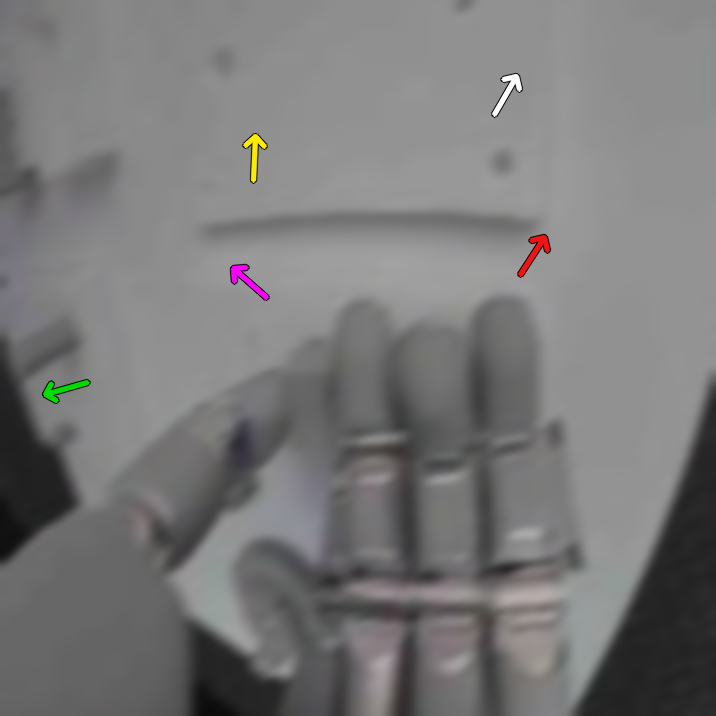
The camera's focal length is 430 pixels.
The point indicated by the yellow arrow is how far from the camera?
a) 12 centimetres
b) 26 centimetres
a
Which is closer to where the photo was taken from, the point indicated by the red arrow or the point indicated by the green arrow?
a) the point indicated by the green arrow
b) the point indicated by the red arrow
b
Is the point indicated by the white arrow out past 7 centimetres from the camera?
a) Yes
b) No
a
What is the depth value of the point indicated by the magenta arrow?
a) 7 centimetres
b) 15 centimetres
b
